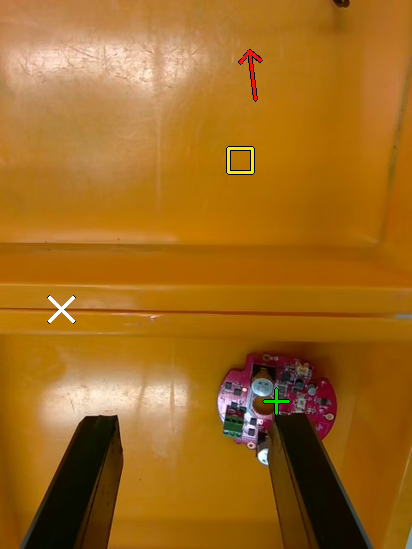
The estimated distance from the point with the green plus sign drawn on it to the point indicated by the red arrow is 9.6 in.
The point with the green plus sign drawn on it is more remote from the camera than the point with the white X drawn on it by 3.1 in.
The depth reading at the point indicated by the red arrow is 7.8 in.
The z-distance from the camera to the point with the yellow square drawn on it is 8.6 in.
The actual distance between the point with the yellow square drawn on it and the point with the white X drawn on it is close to 5.6 in.
